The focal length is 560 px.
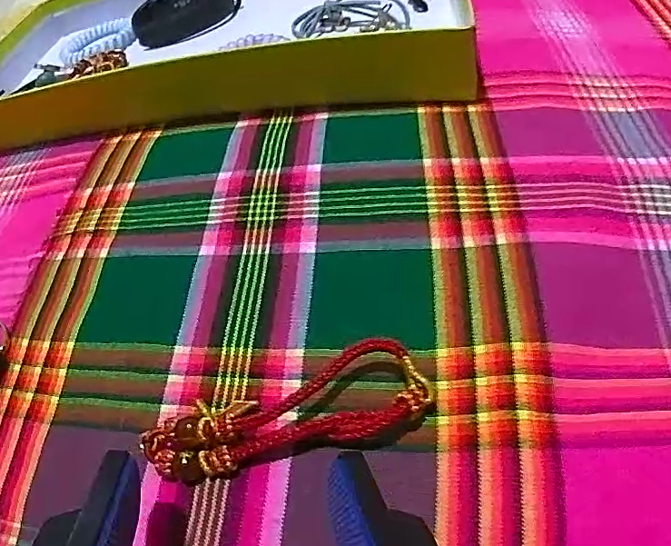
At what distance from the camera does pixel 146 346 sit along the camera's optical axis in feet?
0.53

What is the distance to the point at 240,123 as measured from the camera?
23.3 centimetres

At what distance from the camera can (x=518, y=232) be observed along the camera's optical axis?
0.17m

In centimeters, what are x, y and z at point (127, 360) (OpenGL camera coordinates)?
(-6.3, -2.6, -16.0)

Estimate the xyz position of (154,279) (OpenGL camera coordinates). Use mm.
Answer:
(-60, -2, -180)

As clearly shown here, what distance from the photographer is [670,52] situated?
0.23 m

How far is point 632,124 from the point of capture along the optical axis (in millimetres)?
199

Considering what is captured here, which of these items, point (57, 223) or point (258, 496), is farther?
point (57, 223)

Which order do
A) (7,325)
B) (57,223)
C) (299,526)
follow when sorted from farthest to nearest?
(57,223), (7,325), (299,526)

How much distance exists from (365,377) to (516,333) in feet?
0.14

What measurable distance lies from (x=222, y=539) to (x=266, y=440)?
0.03 metres

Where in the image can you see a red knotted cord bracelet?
[288,411]

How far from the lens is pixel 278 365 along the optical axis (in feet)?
0.50

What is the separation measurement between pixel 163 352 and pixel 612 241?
145 mm

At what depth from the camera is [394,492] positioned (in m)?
0.13

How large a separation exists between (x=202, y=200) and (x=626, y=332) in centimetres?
15.0

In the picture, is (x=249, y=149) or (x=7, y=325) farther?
(x=249, y=149)

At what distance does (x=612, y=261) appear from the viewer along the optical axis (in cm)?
16.0
